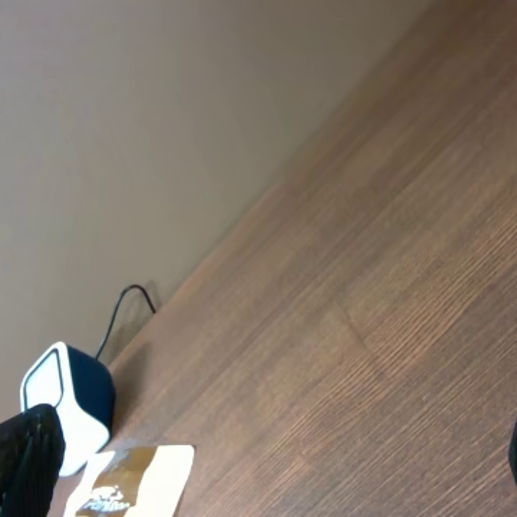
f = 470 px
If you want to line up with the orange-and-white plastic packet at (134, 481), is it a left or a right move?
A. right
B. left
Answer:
B
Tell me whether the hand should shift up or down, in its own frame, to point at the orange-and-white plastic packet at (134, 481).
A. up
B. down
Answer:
B
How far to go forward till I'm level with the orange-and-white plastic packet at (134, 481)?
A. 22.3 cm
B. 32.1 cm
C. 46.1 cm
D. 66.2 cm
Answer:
A
